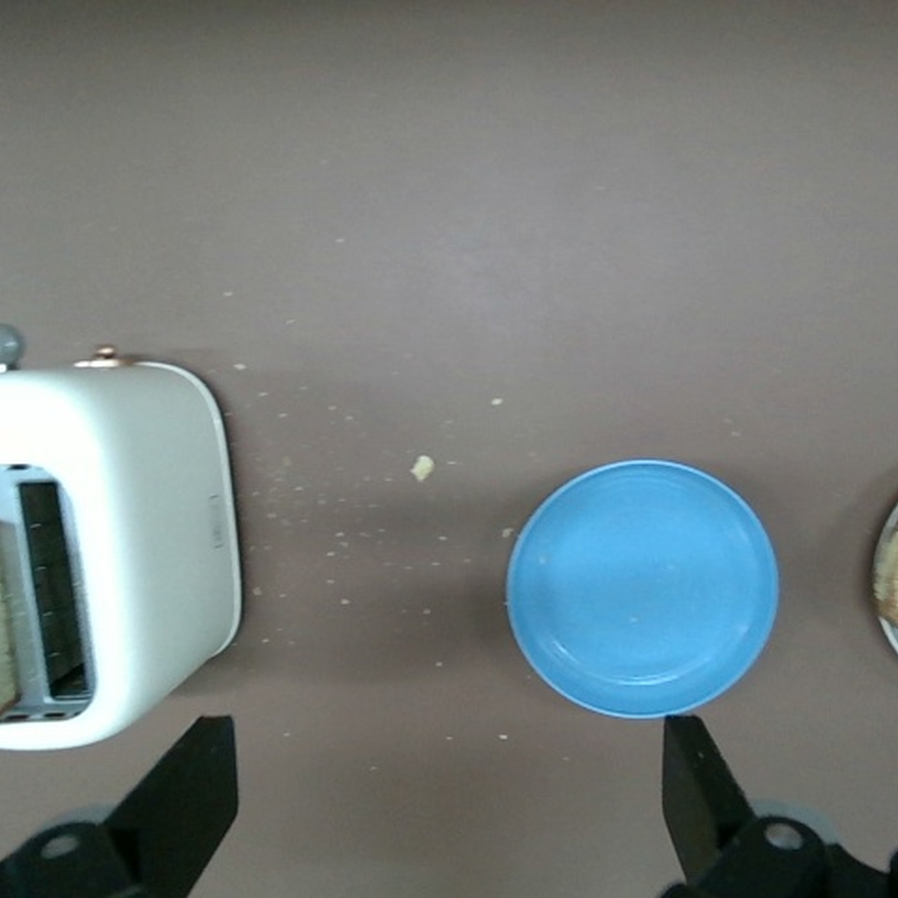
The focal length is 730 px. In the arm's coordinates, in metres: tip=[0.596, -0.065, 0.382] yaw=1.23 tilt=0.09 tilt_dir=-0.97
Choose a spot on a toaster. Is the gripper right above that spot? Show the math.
Toaster: at (94, 459)
Going straight down, the gripper lands at: (511, 457)
Error right in the picture ≈ -0.226 m
Error up in the picture ≈ 0.027 m
Picture right, in the arm's axes = (cos(yaw), sin(yaw)) = (cos(1.23), sin(1.23)) = (0.334, 0.942)
Picture up, in the arm's axes = (-sin(yaw), cos(yaw)) = (-0.942, 0.334)
Move = error right * picture right + error up * picture up = -0.226 * (0.334, 0.942) + 0.027 * (-0.942, 0.334) = (-0.101, -0.204) m
Target = tip + move = (0.596, -0.065) + (-0.101, -0.204) = (0.495, -0.269) m
Length of the move = sqrt((-0.101)^2 + (-0.204)^2) = 0.228 m
Lined up (within 0.02 m)? 0.228 >= 0.02, so no
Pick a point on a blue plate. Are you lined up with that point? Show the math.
Blue plate: at (644, 575)
Going straight down, the gripper lands at: (511, 457)
Error right in the picture ≈ 0.101 m
Error up in the picture ≈ -0.090 m
Picture right, in the arm's axes = (cos(yaw), sin(yaw)) = (cos(1.23), sin(1.23)) = (0.334, 0.942)
Picture up, in the arm's axes = (-sin(yaw), cos(yaw)) = (-0.942, 0.334)
Move = error right * picture right + error up * picture up = 0.101 * (0.334, 0.942) + (-0.090) * (-0.942, 0.334) = (0.119, 0.065) m
Target = tip + move = (0.596, -0.065) + (0.119, 0.065) = (0.715, 0.000) m
Length of the move = sqrt(0.119^2 + 0.065^2) = 0.136 m
Lined up (within 0.02 m)? 0.136 >= 0.02, so no
